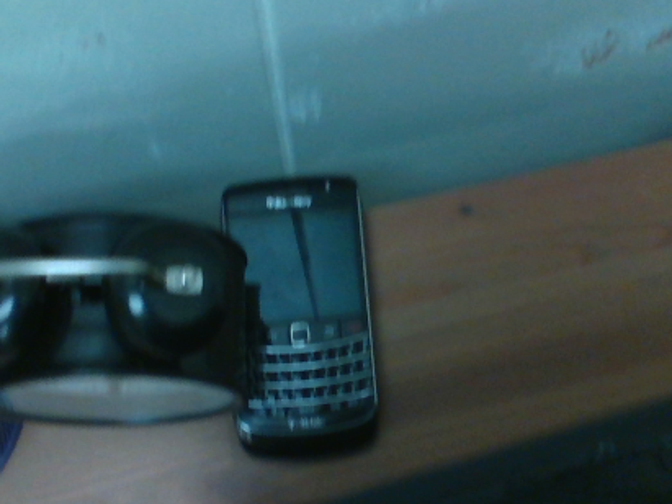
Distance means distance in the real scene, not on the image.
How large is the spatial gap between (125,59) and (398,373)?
6.30 inches

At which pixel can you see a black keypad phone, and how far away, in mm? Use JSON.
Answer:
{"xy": [301, 316], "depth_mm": 365}

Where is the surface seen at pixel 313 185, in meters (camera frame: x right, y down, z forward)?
(-0.009, -0.025, 0.377)

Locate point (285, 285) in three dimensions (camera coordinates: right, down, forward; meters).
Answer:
(-0.019, 0.013, 0.368)

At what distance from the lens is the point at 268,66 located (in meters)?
0.311

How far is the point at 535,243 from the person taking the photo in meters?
0.386

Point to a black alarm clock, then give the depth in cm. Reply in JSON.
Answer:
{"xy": [94, 316], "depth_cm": 29.0}

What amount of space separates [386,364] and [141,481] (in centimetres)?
10.2

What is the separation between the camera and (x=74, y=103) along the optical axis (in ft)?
0.995

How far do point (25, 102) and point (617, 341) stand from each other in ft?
0.753

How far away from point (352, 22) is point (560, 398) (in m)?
0.165

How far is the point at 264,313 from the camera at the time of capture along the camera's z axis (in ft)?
1.197

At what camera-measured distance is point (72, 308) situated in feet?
0.951

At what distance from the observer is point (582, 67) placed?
0.376 m

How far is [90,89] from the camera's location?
297mm

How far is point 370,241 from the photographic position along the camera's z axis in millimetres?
385
